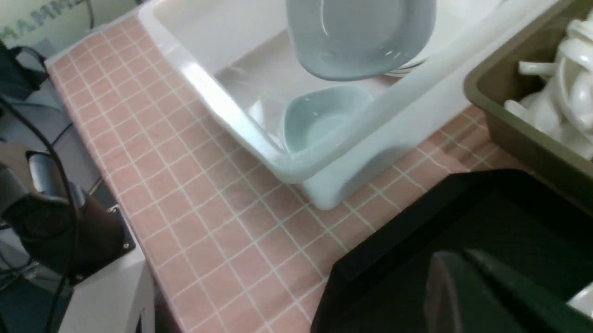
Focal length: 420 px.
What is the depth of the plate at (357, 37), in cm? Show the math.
Physical size ≈ 12.9 cm
Opposite edges: (291, 40), (428, 40)
Size in the image = 428 - 291 = 137 px
Distance = focal length · physical size / size in the image = 420 · 12.9 / 137 = 39.5 cm
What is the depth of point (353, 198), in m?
0.511
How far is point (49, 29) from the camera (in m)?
0.849
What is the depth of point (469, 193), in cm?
46.2
